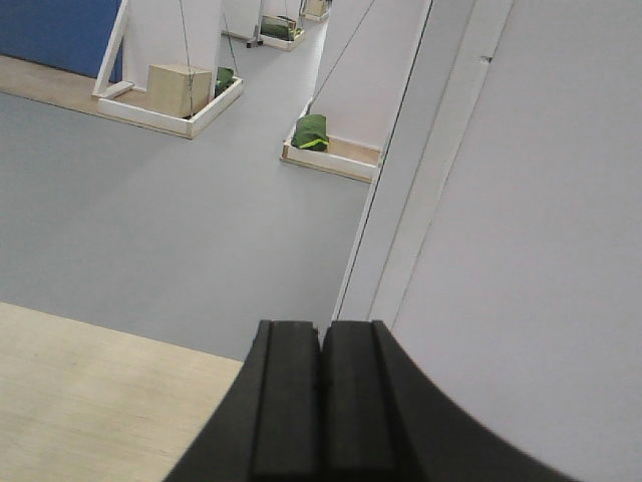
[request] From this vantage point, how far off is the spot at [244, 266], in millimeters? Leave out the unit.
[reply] 1810
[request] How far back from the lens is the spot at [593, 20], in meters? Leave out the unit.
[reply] 0.400
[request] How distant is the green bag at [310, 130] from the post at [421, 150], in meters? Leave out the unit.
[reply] 2.327
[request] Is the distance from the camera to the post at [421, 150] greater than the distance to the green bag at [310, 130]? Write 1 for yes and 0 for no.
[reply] 0
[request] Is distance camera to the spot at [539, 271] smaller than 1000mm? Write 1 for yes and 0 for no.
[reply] 1
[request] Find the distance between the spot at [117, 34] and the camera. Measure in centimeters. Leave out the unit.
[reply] 285.2
